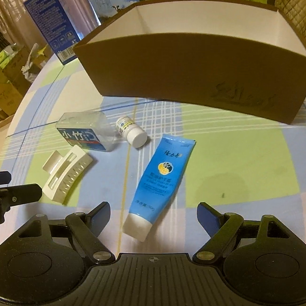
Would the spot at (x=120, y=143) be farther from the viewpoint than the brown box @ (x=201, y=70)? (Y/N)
Y

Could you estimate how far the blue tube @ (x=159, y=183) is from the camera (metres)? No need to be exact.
0.20

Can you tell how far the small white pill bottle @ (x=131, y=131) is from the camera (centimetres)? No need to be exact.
23

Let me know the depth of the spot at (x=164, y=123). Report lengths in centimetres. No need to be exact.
26

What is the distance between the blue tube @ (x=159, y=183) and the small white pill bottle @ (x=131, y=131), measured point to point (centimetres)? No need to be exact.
8

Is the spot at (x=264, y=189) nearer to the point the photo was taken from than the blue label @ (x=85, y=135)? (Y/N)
Y

